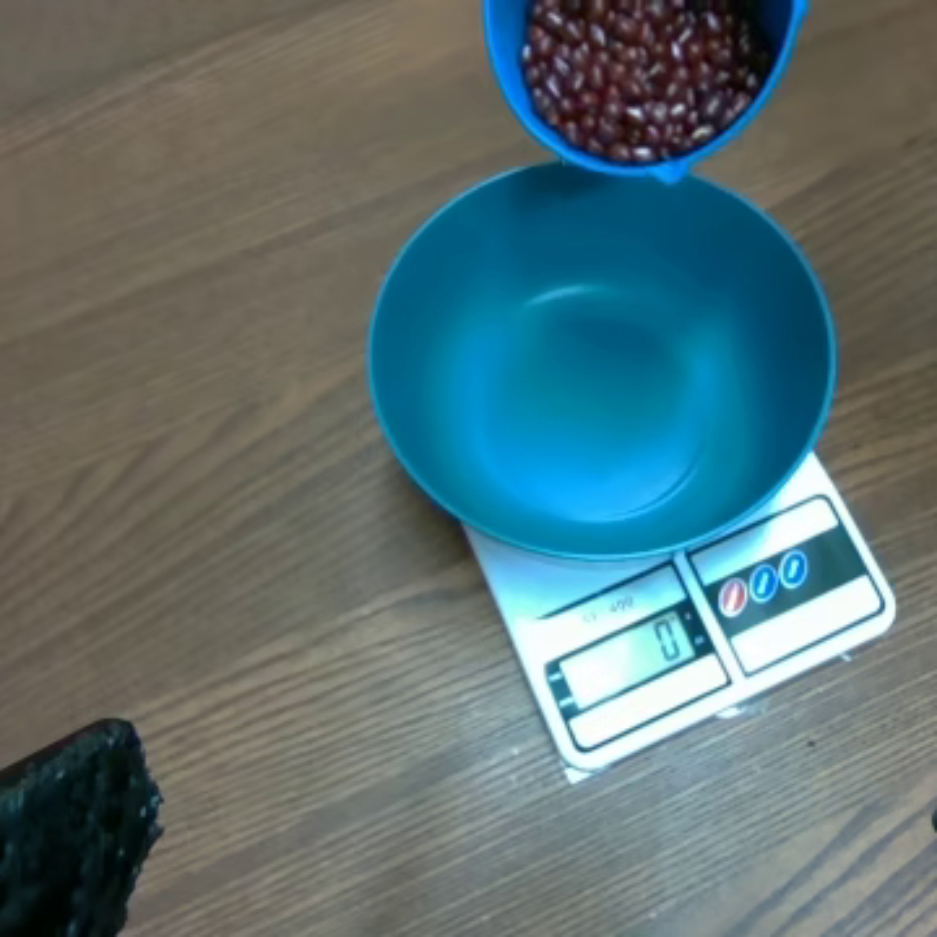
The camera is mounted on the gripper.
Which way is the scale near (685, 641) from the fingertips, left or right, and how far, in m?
right by 0.05 m
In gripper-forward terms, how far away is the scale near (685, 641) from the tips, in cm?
around 21 cm
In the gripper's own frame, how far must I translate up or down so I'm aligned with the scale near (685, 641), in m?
down by 0.14 m
